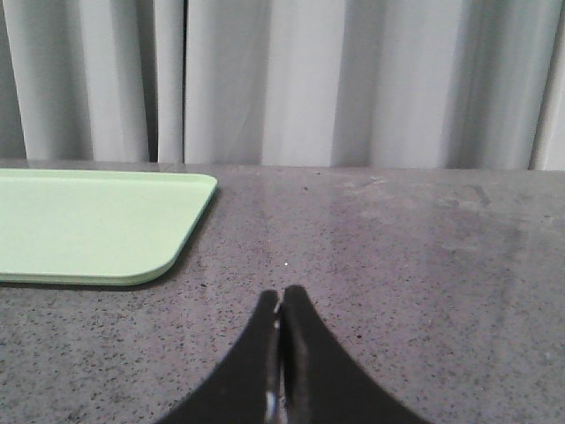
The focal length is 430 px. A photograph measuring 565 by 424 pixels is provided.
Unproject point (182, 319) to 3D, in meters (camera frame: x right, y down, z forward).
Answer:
(-0.066, 0.080, 0.297)

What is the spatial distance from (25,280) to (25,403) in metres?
0.13

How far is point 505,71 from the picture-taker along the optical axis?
2.072 feet

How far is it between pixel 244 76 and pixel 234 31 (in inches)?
2.50

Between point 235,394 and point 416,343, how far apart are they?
23.7cm

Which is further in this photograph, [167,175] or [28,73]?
[28,73]

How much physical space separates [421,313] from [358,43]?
438mm

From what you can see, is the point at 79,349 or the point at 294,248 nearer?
the point at 79,349

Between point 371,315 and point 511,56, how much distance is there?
50.1cm

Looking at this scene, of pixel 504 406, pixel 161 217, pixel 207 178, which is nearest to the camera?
pixel 504 406

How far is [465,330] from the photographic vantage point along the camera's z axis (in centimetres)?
29.1

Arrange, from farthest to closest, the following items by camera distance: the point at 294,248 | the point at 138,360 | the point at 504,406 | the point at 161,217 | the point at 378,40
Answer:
1. the point at 378,40
2. the point at 161,217
3. the point at 294,248
4. the point at 138,360
5. the point at 504,406

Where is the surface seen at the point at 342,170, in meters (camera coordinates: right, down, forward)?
(0.094, -0.047, 0.656)

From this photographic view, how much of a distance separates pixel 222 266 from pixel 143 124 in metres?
0.40

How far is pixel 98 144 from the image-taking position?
2.281 feet

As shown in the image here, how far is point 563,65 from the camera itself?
1.984 feet

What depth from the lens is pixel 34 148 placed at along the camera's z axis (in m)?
0.69

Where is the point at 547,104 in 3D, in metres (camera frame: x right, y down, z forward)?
(0.388, -0.140, 0.635)

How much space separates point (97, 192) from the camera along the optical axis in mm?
532

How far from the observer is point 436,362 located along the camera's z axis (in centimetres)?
26.1

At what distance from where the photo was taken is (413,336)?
0.929 ft

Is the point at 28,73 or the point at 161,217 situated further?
the point at 28,73

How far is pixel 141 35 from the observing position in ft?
2.10
